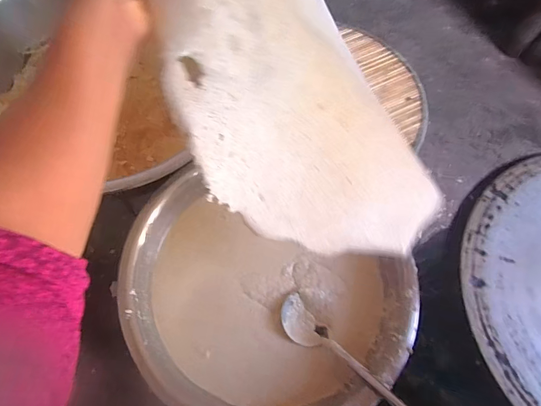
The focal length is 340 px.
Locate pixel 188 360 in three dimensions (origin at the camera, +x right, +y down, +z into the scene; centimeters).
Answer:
(-16.1, 30.8, 64.0)

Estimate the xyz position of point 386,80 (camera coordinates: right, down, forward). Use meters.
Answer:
(0.342, -0.364, 1.064)

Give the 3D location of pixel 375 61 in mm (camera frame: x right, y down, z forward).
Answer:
(319, -431, 1092)

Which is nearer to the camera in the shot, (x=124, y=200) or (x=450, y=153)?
(x=124, y=200)

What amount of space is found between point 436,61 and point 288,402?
186.0 centimetres

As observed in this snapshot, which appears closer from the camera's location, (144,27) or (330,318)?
(144,27)

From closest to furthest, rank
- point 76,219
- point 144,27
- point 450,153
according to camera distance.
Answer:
point 76,219, point 144,27, point 450,153

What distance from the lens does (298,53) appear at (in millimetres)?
382

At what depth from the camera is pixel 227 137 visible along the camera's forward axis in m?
0.318

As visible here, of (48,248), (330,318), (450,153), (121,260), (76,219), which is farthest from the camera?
(450,153)

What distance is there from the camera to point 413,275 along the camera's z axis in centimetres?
67.7

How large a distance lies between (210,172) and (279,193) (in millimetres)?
87

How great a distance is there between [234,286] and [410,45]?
1.735 m

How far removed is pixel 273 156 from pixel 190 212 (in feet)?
1.426

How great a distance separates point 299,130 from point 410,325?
0.457 metres

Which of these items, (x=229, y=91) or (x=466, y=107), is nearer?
(x=229, y=91)

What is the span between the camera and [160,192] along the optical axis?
0.672 meters

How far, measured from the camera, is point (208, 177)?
305mm

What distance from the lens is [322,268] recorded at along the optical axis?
2.424ft

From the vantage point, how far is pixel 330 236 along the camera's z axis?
408 mm

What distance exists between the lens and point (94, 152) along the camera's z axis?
0.254 meters

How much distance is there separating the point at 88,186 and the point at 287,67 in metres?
0.232

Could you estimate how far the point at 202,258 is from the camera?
0.726 meters
